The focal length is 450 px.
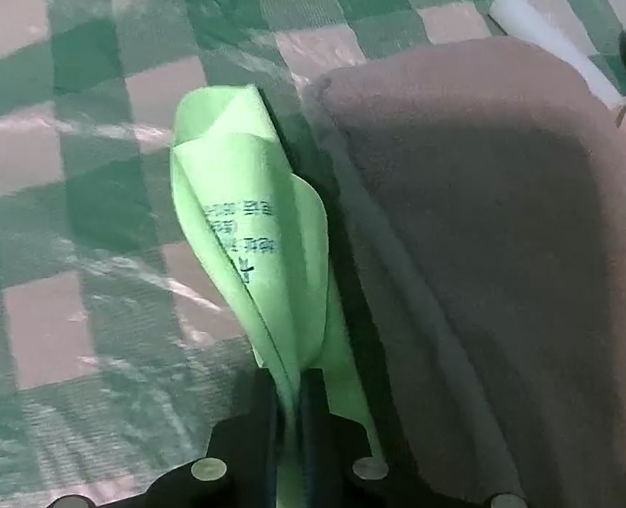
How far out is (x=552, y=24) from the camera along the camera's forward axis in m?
0.165

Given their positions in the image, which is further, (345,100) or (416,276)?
(345,100)

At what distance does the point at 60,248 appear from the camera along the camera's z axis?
134 millimetres

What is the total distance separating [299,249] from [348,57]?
0.265ft

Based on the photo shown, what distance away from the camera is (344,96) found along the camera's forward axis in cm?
14.3

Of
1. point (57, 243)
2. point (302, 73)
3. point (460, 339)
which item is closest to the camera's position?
point (460, 339)

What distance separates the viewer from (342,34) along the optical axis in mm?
159

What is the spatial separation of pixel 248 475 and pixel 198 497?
0.49 inches

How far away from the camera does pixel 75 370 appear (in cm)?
12.5

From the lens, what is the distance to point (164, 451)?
0.124m

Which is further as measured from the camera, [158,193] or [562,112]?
[158,193]

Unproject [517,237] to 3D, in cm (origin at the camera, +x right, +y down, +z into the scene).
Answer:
(5.4, -0.5, 11.0)

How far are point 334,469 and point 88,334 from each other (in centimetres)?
9.2

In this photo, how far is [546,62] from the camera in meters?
0.131

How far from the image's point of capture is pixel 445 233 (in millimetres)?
119

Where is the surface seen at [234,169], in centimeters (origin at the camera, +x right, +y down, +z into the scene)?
(-2.2, -2.4, 12.3)

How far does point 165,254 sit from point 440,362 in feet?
0.296

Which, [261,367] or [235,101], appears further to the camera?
[235,101]

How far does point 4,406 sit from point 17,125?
4.10 inches

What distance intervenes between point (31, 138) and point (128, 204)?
0.167 feet

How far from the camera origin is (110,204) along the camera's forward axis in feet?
0.459

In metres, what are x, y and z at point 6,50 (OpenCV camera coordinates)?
(-0.129, -0.089, 0.144)

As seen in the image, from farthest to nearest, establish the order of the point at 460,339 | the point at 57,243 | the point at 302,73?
the point at 302,73 > the point at 57,243 > the point at 460,339
